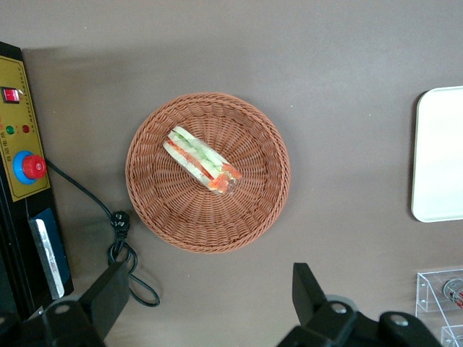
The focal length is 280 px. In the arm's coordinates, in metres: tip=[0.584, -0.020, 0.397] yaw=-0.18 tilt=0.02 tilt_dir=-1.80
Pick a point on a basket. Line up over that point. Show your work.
Basket: pixel (210, 221)
Where the gripper would land: (224, 179)
Offset right in the picture ≈ -0.034 m
Offset up in the picture ≈ -0.109 m
Picture right, in the arm's axes = (cos(yaw), sin(yaw)) = (cos(-0.18), sin(-0.18)) = (0.984, -0.179)
Picture up, in the arm's axes = (-sin(yaw), cos(yaw)) = (0.179, 0.984)
Move = offset right × picture right + offset up × picture up = -0.034 × (0.984, -0.179) + (-0.109) × (0.179, 0.984) = (-0.053, -0.101) m
Target = tip + move = (0.584, -0.020) + (-0.053, -0.101) = (0.531, -0.121) m
Length of the move = √((-0.053)² + (-0.101)²) = 0.114 m
Lined up before the move (within 0.02 m)? 0.114 ≥ 0.02, so no
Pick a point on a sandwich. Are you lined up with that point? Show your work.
Sandwich: pixel (201, 160)
Where the gripper would land: (224, 179)
Offset right in the picture ≈ -0.037 m
Offset up in the picture ≈ 0.028 m
Picture right, in the arm's axes = (cos(yaw), sin(yaw)) = (cos(-0.18), sin(-0.18)) = (0.984, -0.179)
Picture up, in the arm's axes = (-sin(yaw), cos(yaw)) = (0.179, 0.984)
Move = offset right × picture right + offset up × picture up = -0.037 × (0.984, -0.179) + 0.028 × (0.179, 0.984) = (-0.031, 0.034) m
Target = tip + move = (0.584, -0.020) + (-0.031, 0.034) = (0.553, 0.014) m
Length of the move = √((-0.031)² + 0.034²) = 0.046 m
Lined up (within 0.02 m)? 0.046 ≥ 0.02, so no
